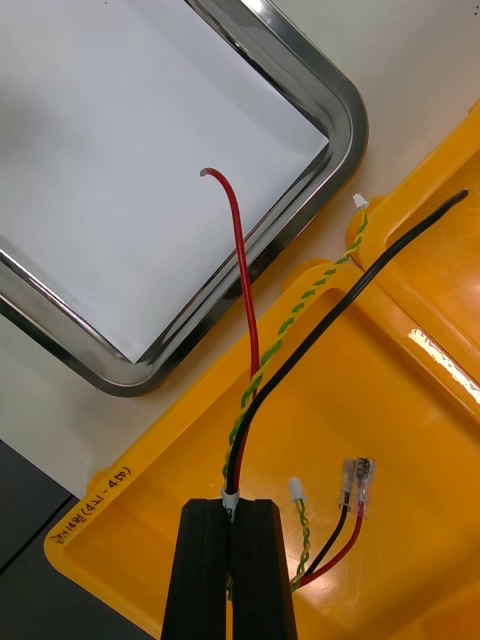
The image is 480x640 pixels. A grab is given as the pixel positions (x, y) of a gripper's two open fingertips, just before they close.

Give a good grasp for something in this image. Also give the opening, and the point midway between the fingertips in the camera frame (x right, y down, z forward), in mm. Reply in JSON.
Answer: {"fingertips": [[206, 231], [265, 207]], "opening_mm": 42, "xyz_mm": [3, -66, 262]}

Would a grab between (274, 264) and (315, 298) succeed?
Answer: No

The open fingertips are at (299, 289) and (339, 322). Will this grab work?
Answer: Yes

